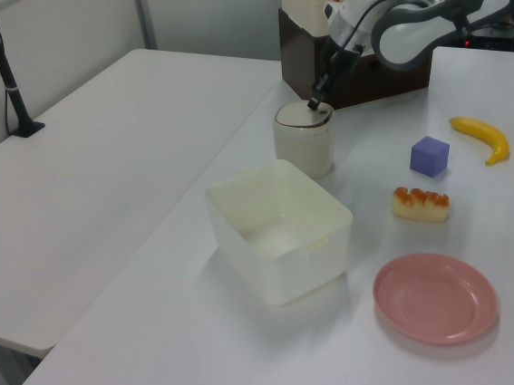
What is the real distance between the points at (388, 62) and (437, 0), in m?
0.16
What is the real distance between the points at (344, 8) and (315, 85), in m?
0.16
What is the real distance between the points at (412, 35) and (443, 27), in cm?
4.9
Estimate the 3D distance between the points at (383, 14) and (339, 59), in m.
0.12
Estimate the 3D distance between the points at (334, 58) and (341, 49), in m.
0.03
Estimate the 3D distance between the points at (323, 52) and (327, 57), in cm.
1.9
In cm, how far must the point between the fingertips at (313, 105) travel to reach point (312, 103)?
1.7
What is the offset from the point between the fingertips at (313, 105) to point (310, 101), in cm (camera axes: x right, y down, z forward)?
-0.7, -0.5, -2.0
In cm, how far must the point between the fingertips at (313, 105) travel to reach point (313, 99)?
2.9
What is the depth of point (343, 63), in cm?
108.2
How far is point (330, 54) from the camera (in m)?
1.08
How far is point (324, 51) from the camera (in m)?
1.09
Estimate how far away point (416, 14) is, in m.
0.89
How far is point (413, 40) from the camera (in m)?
0.90
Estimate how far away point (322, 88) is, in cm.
110.6
